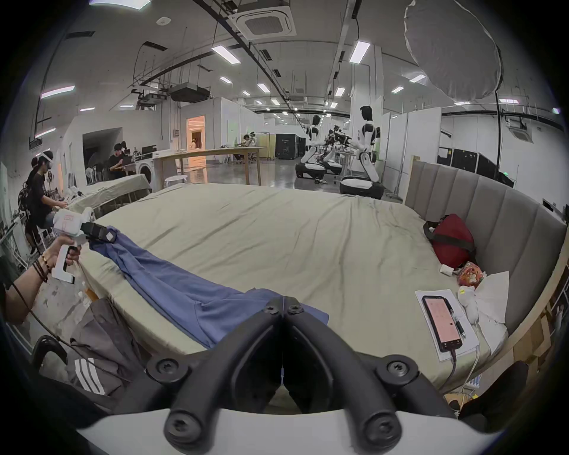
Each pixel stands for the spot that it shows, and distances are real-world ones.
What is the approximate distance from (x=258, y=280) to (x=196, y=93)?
7.674 meters

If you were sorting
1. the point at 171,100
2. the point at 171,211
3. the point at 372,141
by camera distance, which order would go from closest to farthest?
the point at 171,211, the point at 372,141, the point at 171,100

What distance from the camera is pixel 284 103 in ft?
21.546

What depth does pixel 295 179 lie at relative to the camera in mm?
3990

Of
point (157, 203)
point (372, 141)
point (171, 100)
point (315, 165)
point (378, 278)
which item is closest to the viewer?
point (378, 278)

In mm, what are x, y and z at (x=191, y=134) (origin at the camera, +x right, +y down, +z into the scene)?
(-4283, -4286, 6204)

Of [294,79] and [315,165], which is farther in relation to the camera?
[294,79]

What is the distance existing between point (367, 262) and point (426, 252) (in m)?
0.301

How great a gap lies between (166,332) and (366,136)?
8.820 feet

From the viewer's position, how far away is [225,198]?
3.053 feet

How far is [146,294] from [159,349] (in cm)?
13.0

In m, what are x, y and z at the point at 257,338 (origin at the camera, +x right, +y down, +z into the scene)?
(-0.013, 0.054, 0.070)

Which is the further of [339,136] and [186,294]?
[339,136]

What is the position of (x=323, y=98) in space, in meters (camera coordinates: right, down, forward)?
(1.834, -6.105, 6.280)

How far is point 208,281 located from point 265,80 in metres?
8.105

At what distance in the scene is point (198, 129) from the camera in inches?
237.59

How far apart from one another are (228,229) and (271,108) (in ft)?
27.054

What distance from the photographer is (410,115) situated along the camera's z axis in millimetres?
2037

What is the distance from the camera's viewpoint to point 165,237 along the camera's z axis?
51.5cm

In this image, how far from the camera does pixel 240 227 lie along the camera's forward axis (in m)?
0.617

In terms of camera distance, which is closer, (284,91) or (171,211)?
(171,211)

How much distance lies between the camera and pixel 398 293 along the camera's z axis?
33.8 centimetres

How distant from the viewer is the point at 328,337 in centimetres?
6.8
